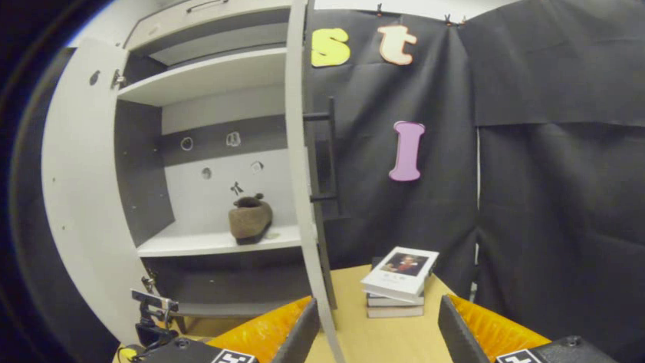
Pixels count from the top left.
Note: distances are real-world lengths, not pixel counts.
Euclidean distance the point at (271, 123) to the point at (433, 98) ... 0.769 metres
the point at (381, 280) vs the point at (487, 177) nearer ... the point at (381, 280)
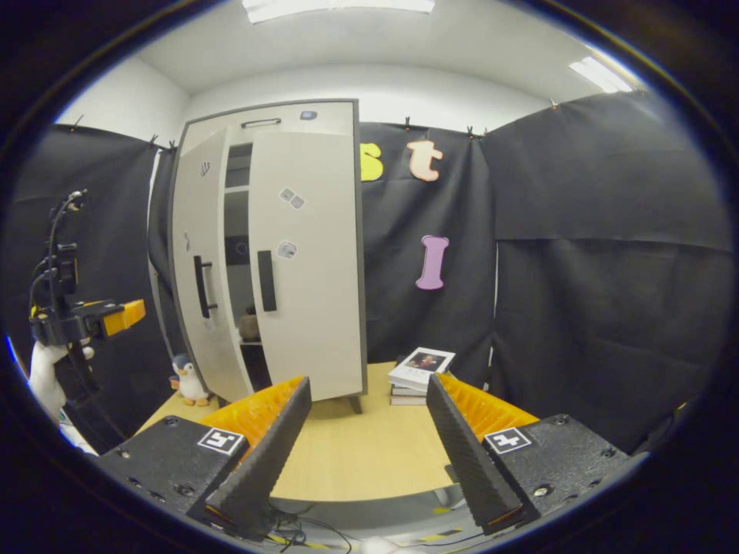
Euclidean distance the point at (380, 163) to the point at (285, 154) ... 0.772 metres
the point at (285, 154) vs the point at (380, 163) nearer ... the point at (285, 154)
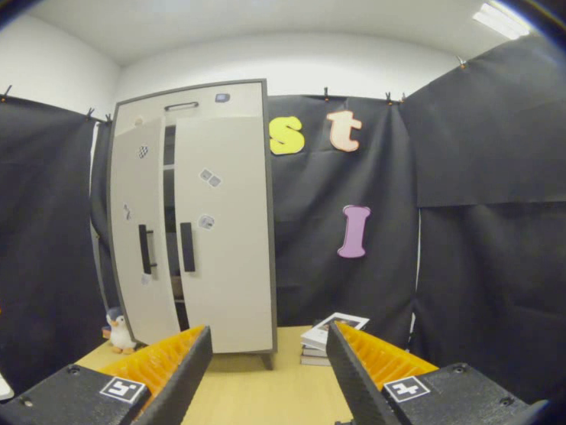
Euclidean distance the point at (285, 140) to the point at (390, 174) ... 0.612 metres
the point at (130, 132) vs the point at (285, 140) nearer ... the point at (130, 132)
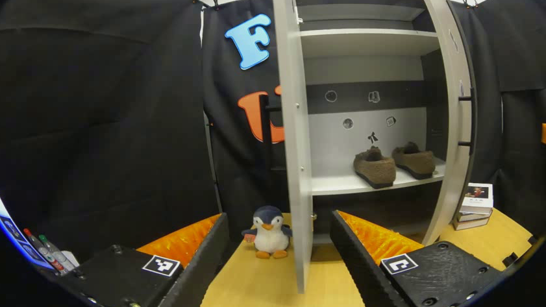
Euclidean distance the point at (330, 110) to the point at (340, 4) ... 0.398 metres
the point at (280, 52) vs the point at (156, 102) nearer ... the point at (280, 52)
